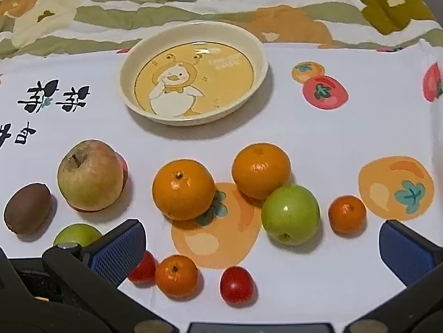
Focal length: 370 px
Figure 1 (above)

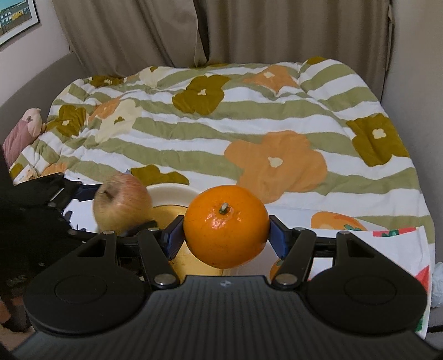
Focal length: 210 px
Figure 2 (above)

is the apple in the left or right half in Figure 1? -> left
